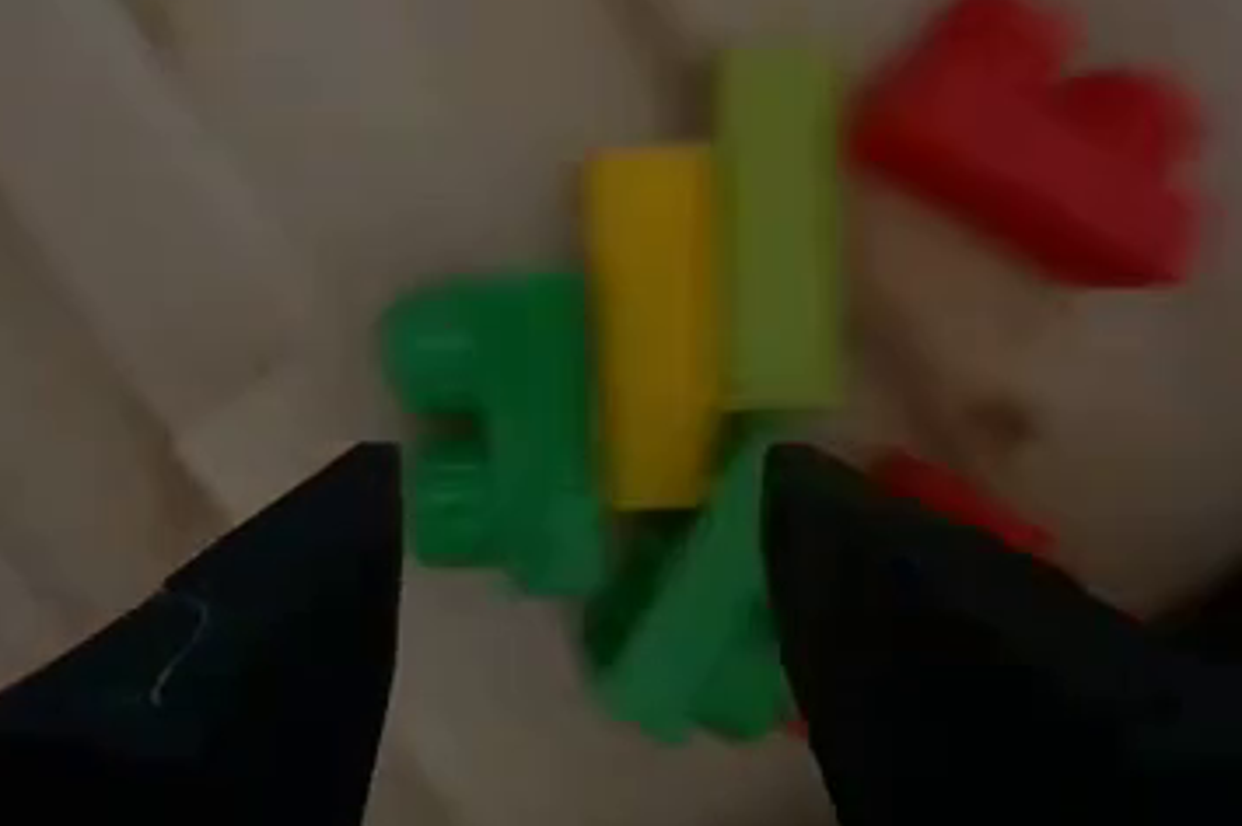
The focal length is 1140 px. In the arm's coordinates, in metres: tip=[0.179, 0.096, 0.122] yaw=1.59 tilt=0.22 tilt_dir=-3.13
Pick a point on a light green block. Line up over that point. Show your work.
Light green block: pixel (781, 218)
Going straight down, the gripper lands at: (536, 310)
Error right in the image ≈ 0.050 m
Error up in the image ≈ 0.017 m
Image right, in the arm's axes = (cos(yaw), sin(yaw)) = (cos(1.59), sin(1.59)) = (-0.019, 1.000)
Image up, in the arm's axes = (-sin(yaw), cos(yaw)) = (-1.000, -0.019)
Move = error right · image right + error up · image up = 0.050 · (-0.019, 1.000) + 0.017 · (-1.000, -0.019) = (-0.018, 0.050) m
Target = tip + move = (0.179, 0.096) + (-0.018, 0.050) = (0.161, 0.146) m
Length of the move = √((-0.018)² + 0.050²) = 0.053 m
Already lined up (within 0.02 m)? 0.053 ≥ 0.02, so no
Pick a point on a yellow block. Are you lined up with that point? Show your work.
Yellow block: pixel (648, 320)
Going straight down, the gripper lands at: (536, 310)
Error right in the image ≈ 0.023 m
Error up in the image ≈ -0.003 m
Image right, in the arm's axes = (cos(yaw), sin(yaw)) = (cos(1.59), sin(1.59)) = (-0.019, 1.000)
Image up, in the arm's axes = (-sin(yaw), cos(yaw)) = (-1.000, -0.019)
Move = error right · image right + error up · image up = 0.023 · (-0.019, 1.000) + (-0.003) · (-1.000, -0.019) = (0.003, 0.023) m
Target = tip + move = (0.179, 0.096) + (0.003, 0.023) = (0.182, 0.119) m
Length of the move = √(0.003² + 0.023²) = 0.023 m
Lined up (within 0.02 m)? 0.023 ≥ 0.02, so no
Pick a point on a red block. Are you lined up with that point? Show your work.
Red block: pixel (1033, 127)
Going straight down, the gripper lands at: (536, 310)
Error right in the image ≈ 0.093 m
Error up in the image ≈ 0.034 m
Image right, in the arm's axes = (cos(yaw), sin(yaw)) = (cos(1.59), sin(1.59)) = (-0.019, 1.000)
Image up, in the arm's axes = (-sin(yaw), cos(yaw)) = (-1.000, -0.019)
Move = error right · image right + error up · image up = 0.093 · (-0.019, 1.000) + 0.034 · (-1.000, -0.019) = (-0.036, 0.092) m
Target = tip + move = (0.179, 0.096) + (-0.036, 0.092) = (0.143, 0.188) m
Length of the move = √((-0.036)² + 0.092²) = 0.099 m
Lined up (within 0.02 m)? 0.099 ≥ 0.02, so no
